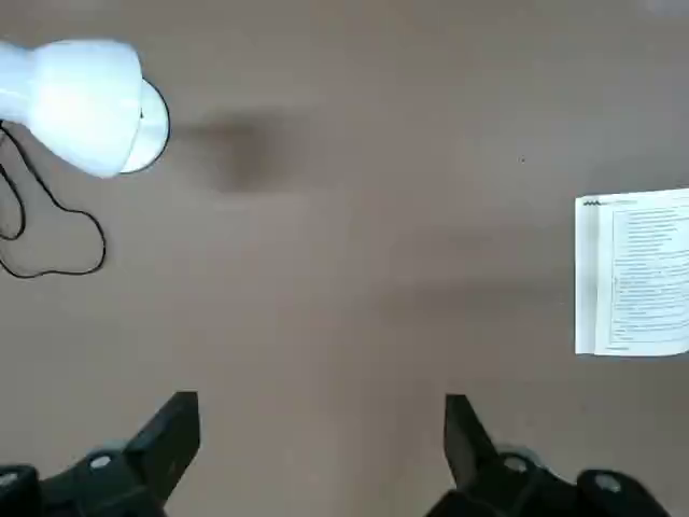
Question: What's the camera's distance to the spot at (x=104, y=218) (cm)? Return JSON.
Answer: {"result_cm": 60.7}

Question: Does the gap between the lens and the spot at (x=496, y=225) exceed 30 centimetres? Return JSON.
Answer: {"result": true}

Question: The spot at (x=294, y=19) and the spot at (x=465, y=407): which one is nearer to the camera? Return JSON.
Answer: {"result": "spot at (x=465, y=407)"}

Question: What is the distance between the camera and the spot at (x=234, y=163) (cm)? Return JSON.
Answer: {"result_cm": 59.7}

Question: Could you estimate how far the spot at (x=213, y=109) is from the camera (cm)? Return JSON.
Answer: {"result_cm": 58.6}

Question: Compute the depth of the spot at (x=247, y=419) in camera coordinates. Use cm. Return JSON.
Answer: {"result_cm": 65.3}

